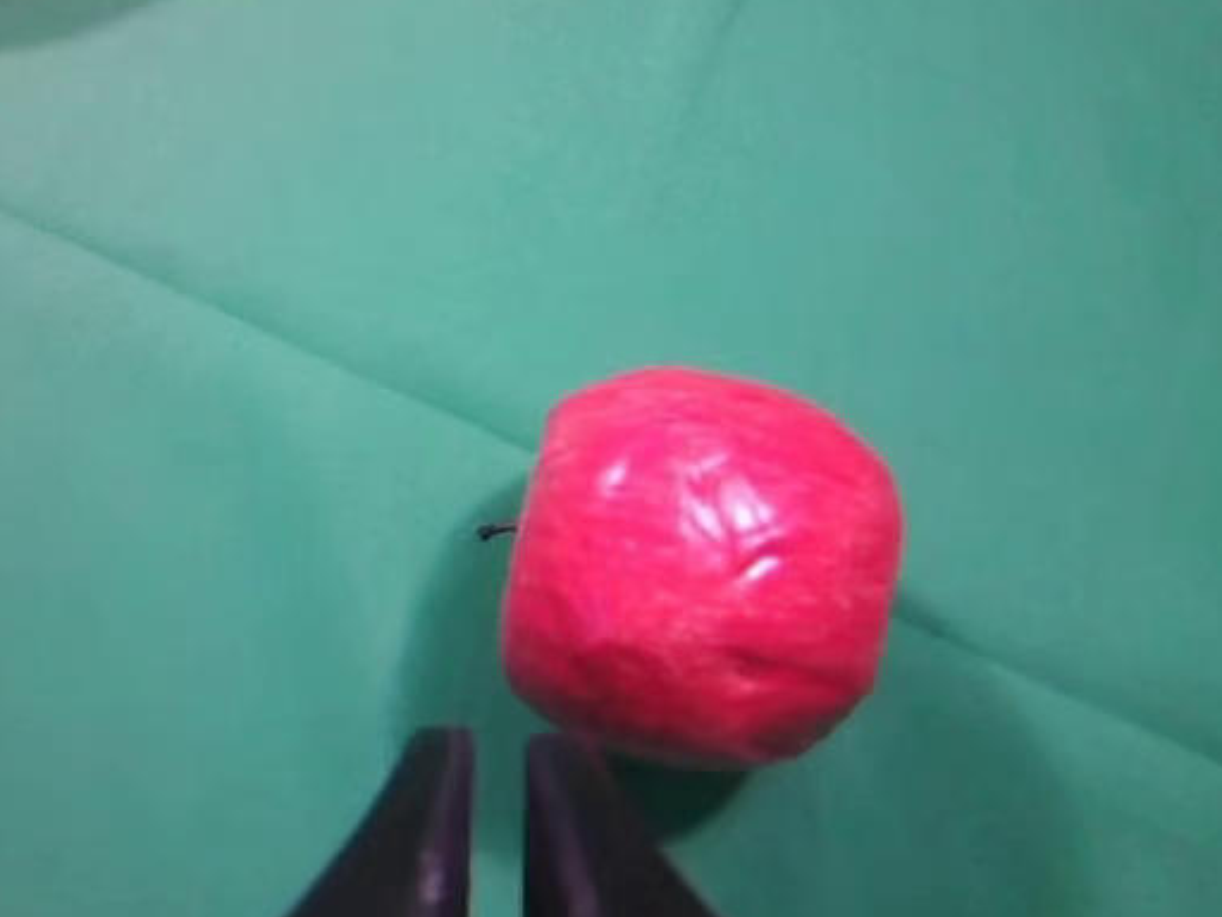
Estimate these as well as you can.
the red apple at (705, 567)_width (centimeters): 6
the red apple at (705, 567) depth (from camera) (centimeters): 19
